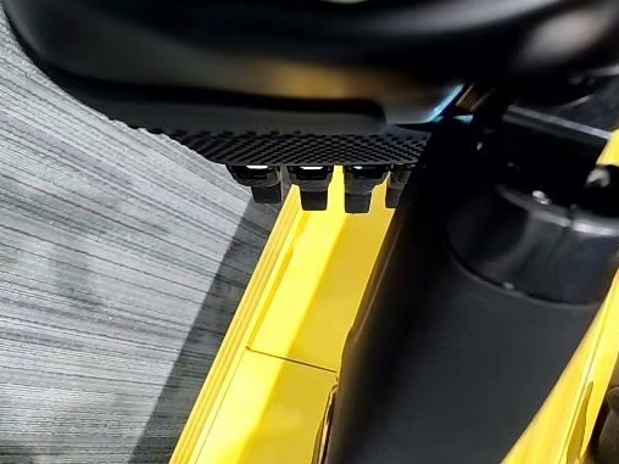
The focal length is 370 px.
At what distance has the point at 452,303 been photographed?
5.8cm

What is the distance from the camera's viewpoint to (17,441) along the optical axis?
53.2 centimetres

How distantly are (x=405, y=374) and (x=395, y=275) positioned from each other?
0.062ft

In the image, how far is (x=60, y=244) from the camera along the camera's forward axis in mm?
534

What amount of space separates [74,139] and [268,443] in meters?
0.51

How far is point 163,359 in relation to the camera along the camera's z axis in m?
0.63

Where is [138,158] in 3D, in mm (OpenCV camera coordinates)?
(-251, -107, 572)

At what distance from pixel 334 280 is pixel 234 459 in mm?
294

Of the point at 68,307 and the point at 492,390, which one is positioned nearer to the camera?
the point at 492,390

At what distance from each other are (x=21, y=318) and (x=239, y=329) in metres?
0.28

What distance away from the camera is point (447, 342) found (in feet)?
0.20

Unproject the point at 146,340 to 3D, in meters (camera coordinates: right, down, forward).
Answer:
(-0.259, 0.175, 0.615)

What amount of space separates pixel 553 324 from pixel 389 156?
46 millimetres

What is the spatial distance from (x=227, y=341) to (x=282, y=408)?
13.9 centimetres

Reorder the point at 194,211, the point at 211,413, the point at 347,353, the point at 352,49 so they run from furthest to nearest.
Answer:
1. the point at 194,211
2. the point at 211,413
3. the point at 347,353
4. the point at 352,49

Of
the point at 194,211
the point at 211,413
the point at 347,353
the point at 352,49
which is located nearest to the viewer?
the point at 352,49

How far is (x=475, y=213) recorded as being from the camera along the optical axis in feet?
0.17

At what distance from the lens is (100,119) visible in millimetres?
539

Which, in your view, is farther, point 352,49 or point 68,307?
point 68,307

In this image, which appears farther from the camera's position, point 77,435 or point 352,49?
point 77,435

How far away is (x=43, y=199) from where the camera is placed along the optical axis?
51.6 centimetres

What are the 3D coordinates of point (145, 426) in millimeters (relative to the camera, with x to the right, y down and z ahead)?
(-269, 324, 631)

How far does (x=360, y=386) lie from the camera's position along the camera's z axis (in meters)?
0.07
